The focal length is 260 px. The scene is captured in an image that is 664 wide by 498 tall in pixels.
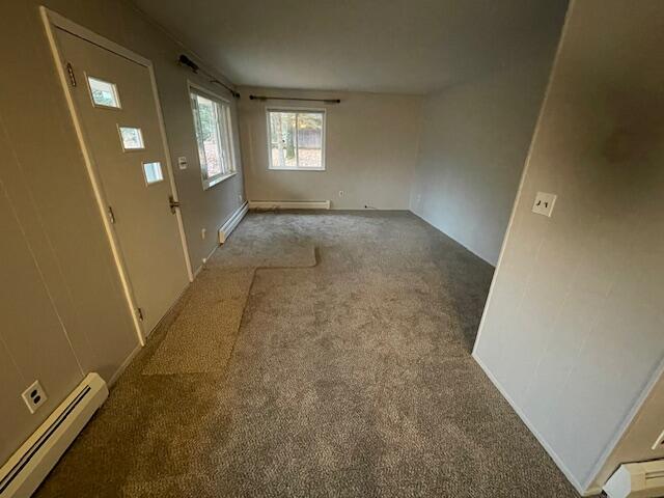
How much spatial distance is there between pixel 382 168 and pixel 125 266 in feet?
16.3

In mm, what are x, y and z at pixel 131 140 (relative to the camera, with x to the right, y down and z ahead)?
(-1388, -750, 1802)

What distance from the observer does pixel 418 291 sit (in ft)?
8.80

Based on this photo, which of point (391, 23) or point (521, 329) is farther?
point (391, 23)

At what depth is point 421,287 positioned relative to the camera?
2746mm

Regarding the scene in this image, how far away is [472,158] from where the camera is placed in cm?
367

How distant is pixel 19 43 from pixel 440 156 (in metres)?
4.81

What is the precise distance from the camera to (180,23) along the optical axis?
2178mm

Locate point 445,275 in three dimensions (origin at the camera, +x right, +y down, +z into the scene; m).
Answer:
(1.33, 0.31, 3.04)

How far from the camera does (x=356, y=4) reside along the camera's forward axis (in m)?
1.82

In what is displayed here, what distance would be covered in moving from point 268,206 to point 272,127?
1608 millimetres

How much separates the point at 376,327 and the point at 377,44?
267 cm

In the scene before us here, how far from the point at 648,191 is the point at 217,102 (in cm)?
446

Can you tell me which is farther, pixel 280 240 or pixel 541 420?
pixel 280 240

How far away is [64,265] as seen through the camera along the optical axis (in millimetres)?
1279

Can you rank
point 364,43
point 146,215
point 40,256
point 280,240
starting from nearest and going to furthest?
1. point 40,256
2. point 146,215
3. point 364,43
4. point 280,240

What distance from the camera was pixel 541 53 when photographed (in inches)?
98.1

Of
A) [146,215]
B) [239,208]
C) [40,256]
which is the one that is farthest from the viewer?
[239,208]

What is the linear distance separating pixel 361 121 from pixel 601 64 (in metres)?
4.61

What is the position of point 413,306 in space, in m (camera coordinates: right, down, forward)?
(0.76, 0.54, 2.42)

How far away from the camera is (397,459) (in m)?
1.23

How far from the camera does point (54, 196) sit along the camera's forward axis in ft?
4.05

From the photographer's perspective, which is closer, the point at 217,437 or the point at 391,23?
the point at 217,437
